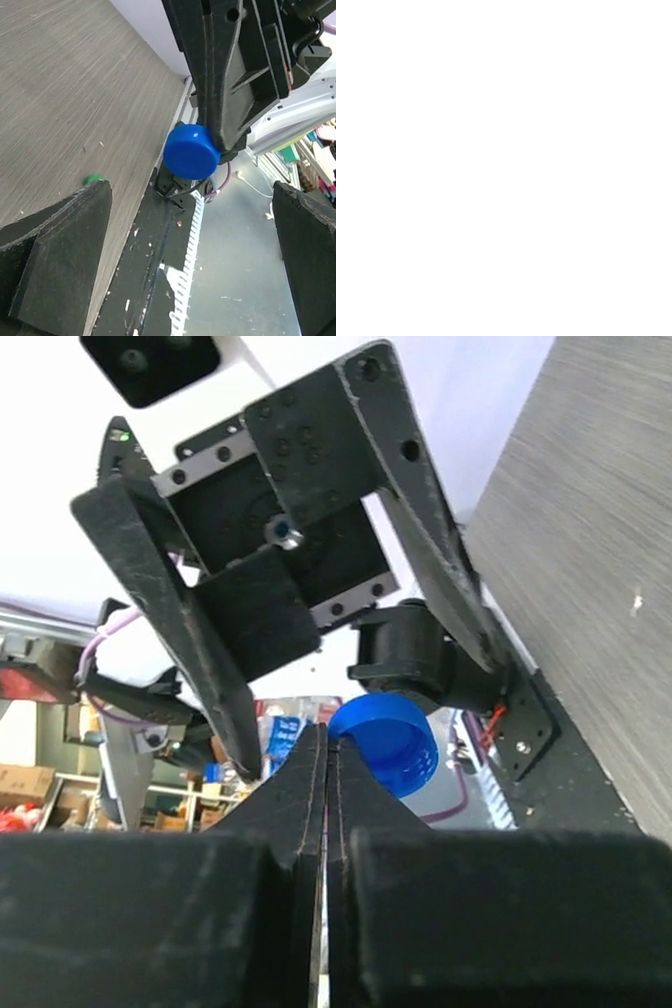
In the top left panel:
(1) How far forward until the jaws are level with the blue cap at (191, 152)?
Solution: about 17 mm
